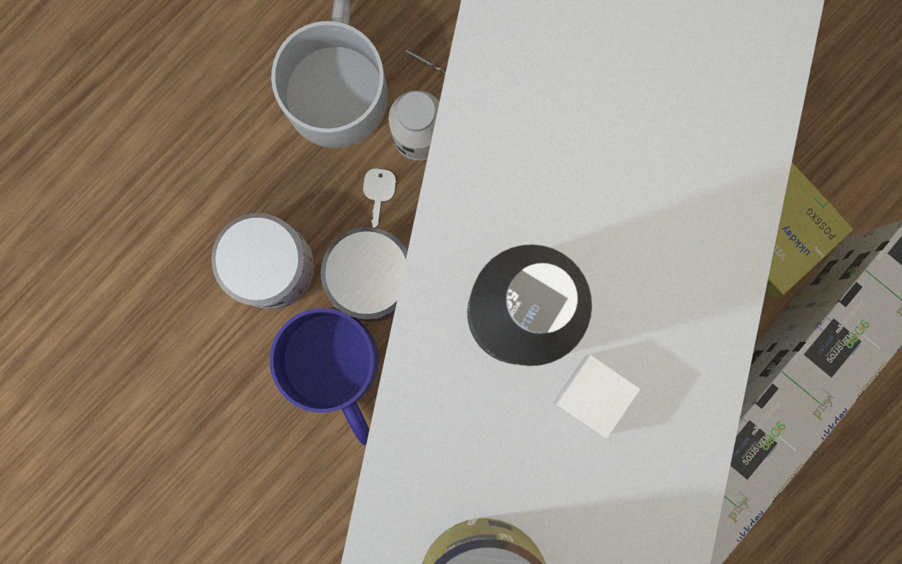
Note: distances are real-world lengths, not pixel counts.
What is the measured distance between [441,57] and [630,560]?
603 mm

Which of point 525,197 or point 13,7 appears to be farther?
point 13,7

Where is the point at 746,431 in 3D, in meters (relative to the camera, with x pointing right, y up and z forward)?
(0.221, -0.111, 1.175)

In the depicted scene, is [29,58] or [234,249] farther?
[29,58]

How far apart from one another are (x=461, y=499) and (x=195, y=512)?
51.1 cm

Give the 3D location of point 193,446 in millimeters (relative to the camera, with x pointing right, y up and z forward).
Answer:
(-223, -142, 1362)

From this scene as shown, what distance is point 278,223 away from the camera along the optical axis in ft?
4.138

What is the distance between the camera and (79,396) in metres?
1.364

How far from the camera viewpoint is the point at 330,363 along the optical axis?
136.1 centimetres

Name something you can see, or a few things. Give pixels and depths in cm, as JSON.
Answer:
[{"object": "mug", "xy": [330, 81], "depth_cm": 137.3}]

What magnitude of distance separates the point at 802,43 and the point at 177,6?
0.649 metres

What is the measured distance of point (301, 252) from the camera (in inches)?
49.72

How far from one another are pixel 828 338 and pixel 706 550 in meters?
0.325

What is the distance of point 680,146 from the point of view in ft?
3.007

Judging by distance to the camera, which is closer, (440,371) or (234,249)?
(440,371)

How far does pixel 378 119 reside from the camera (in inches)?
53.24

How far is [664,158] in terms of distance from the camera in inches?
36.07

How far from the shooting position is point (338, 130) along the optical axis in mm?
1278
